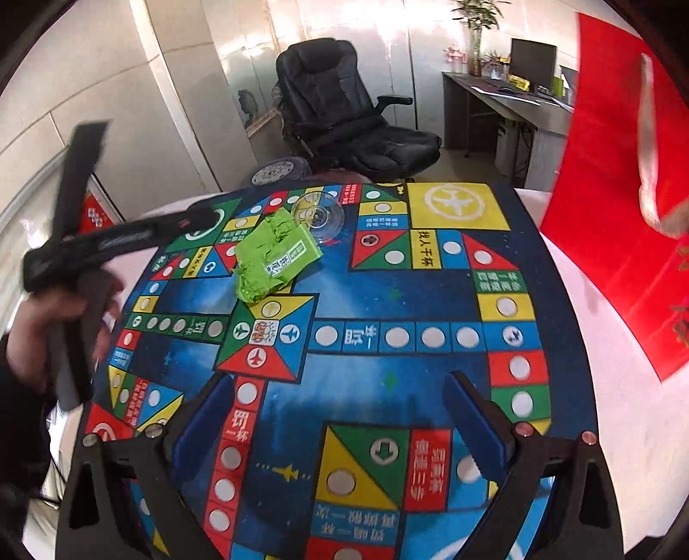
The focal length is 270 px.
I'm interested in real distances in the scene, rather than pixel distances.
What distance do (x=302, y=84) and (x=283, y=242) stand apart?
1331mm

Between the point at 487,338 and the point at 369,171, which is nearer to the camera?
the point at 487,338

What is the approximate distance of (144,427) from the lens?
20.1 centimetres

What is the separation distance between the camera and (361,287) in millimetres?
253

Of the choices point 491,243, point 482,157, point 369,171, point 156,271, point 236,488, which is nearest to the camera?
point 236,488

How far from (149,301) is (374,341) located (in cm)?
32.4

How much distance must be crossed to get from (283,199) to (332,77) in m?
1.336

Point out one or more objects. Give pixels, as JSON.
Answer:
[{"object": "clear glass bowl", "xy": [318, 213]}]

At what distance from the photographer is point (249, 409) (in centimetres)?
20.0

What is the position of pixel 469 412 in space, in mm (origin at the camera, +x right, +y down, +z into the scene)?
(51, 44, 88)

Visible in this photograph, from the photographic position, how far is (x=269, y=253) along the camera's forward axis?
0.287 meters

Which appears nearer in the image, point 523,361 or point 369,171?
point 523,361

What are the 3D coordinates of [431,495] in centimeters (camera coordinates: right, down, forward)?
(6.3, 13.3, 13.6)

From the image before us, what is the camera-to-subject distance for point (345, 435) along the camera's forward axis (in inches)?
6.92

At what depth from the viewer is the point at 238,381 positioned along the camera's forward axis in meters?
0.218

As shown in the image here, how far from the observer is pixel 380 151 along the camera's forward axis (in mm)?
1161

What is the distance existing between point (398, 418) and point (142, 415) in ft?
0.865

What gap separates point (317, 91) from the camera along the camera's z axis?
113.0cm
